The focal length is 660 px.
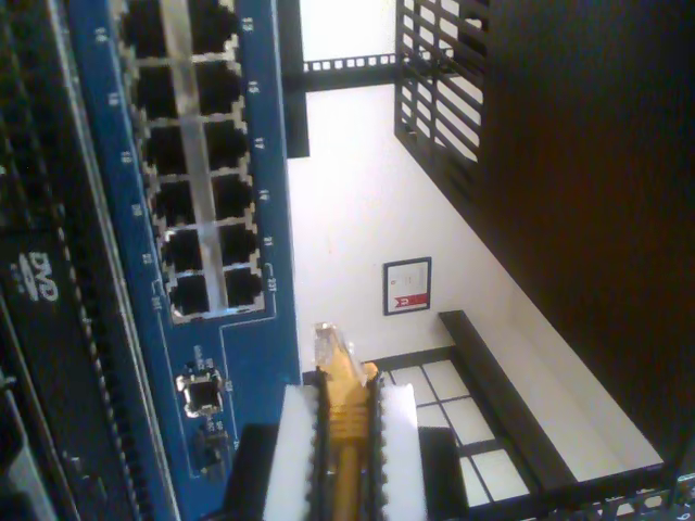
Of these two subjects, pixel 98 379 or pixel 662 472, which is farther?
pixel 662 472

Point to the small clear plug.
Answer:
[332, 344]

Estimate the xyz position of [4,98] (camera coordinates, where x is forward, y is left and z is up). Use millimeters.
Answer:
(135, 71, 33)

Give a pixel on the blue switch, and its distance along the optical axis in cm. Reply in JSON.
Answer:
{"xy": [255, 357], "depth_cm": 19.8}

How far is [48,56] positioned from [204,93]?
3.4 centimetres

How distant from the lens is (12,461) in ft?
0.577

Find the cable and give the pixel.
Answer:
(345,434)

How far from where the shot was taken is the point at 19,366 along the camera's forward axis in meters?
0.166

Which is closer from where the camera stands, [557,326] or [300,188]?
[557,326]

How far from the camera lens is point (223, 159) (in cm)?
16.5

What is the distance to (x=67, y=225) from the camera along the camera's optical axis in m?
0.152

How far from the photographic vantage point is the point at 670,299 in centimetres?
26.4

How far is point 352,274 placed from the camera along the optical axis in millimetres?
2834

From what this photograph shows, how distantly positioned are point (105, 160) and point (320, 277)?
8.758 ft

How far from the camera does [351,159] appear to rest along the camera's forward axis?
2.652m

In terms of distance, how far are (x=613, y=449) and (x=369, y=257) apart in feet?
4.044

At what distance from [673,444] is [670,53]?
155 millimetres

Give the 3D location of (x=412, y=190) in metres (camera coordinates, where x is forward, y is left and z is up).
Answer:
(2.734, -0.234, 0.281)

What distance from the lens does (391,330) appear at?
297.0 centimetres

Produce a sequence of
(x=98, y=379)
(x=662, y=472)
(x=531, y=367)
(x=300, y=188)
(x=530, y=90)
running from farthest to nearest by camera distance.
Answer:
(x=531, y=367)
(x=300, y=188)
(x=530, y=90)
(x=662, y=472)
(x=98, y=379)
